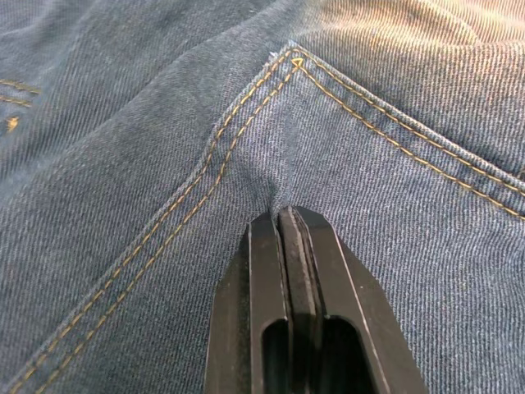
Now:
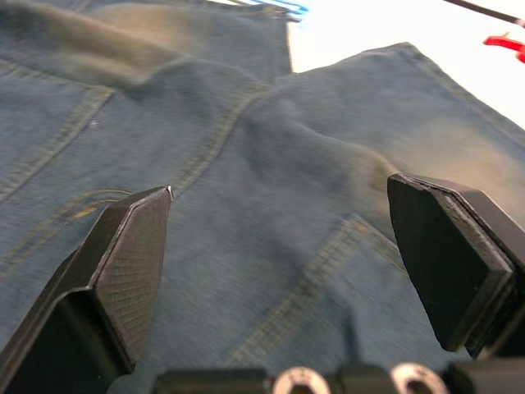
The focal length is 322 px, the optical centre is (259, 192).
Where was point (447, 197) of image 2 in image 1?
on the gripper
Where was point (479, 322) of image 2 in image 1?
on the gripper
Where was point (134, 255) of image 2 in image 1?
on the gripper
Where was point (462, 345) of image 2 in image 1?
on the gripper
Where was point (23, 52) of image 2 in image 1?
out of view
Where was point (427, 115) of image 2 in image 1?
out of view
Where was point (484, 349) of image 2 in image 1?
on the gripper
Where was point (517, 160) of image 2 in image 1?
out of view
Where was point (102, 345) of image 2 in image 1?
on the gripper
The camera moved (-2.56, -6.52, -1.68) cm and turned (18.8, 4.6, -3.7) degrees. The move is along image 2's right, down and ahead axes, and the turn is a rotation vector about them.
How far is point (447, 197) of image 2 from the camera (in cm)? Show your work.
In image 1: it moves with the camera, so can't triangulate
Depth ~ 7.3 cm
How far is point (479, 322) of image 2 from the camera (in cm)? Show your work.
In image 1: it moves with the camera, so can't triangulate
Depth ~ 6.3 cm
